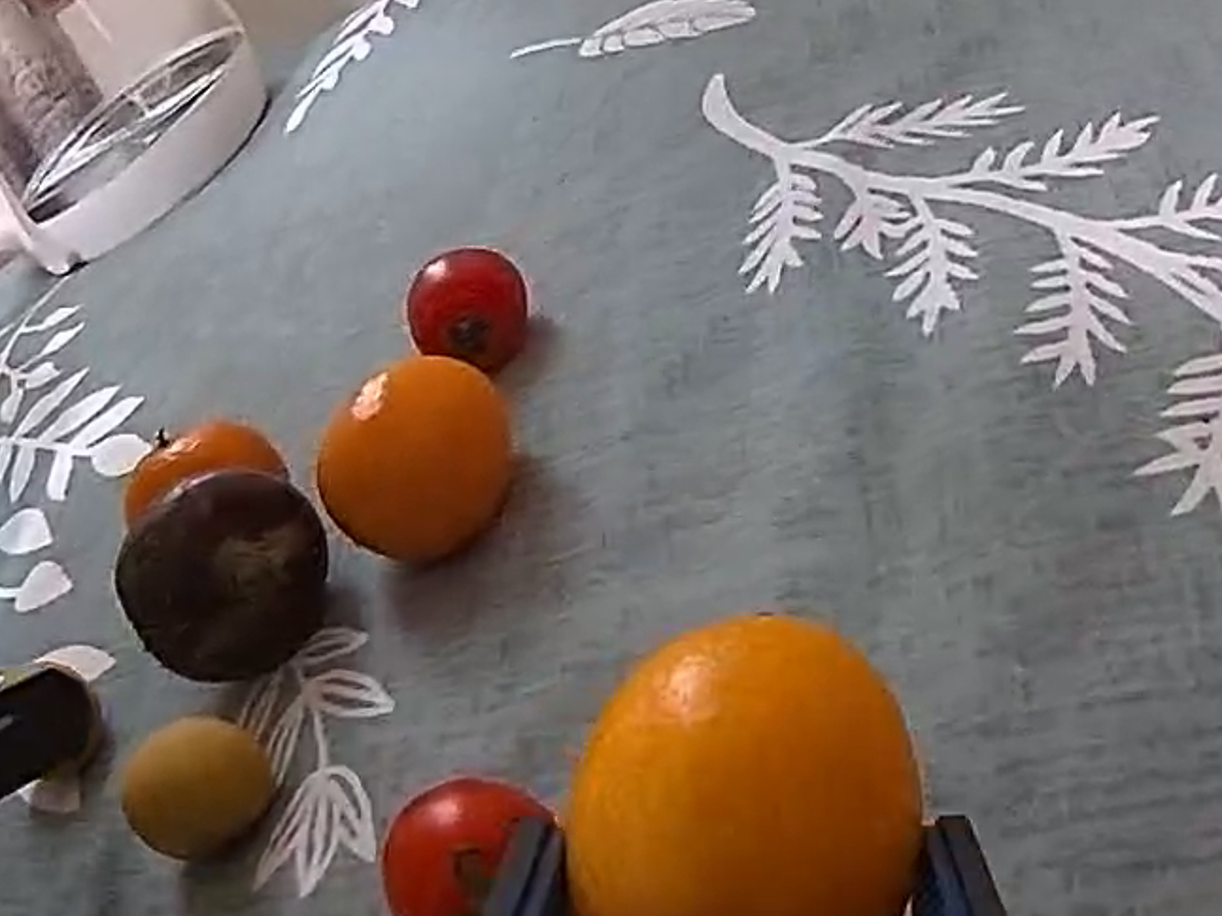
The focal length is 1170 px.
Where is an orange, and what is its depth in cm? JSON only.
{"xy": [743, 826], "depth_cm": 10.4}
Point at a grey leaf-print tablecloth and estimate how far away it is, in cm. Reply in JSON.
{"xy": [1132, 631], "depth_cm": 15.5}
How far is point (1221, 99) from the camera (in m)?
0.233
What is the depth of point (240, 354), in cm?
32.2
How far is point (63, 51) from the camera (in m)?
0.449
